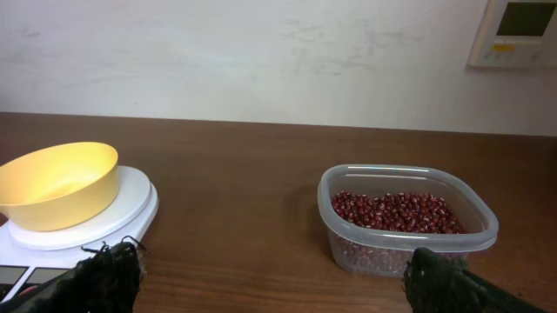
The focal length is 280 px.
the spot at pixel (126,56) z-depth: 57.6cm
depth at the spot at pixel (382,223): 29.4cm
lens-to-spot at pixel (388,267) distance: 27.0cm
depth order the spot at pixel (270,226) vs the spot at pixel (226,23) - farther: the spot at pixel (226,23)
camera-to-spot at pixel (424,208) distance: 31.3cm
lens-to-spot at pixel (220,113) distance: 62.5cm
